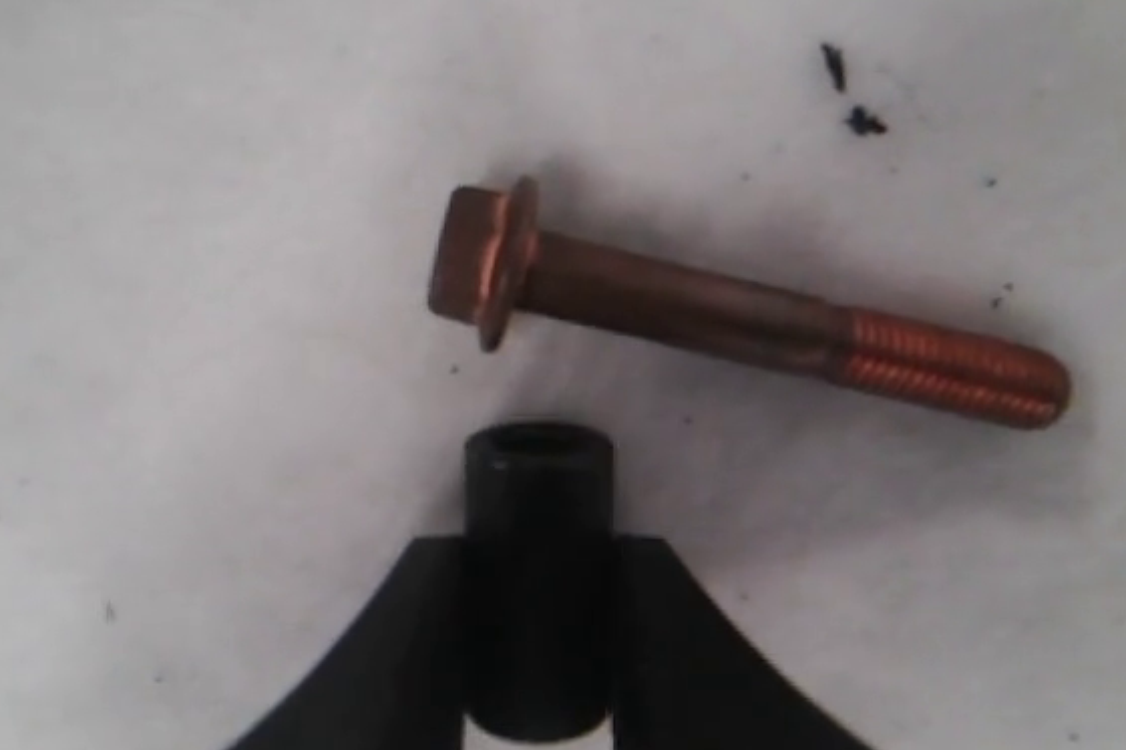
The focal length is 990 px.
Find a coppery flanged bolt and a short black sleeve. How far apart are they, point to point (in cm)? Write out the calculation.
Coppery flanged bolt: pixel (728, 314), depth ≈ 11.1 cm
Short black sleeve: pixel (531, 485), depth ≈ 10.5 cm
Gap across the image ≈ 2.9 cm
Depth gap = 11.1 - 10.5 = 0.6 cm
Distance = sqrt(gap across the image^2 + depth gap^2) = sqrt(2.9^2 + 0.6^2) = 3.0 cm
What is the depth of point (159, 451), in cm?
12.9
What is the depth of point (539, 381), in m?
0.126
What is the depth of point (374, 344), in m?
0.126
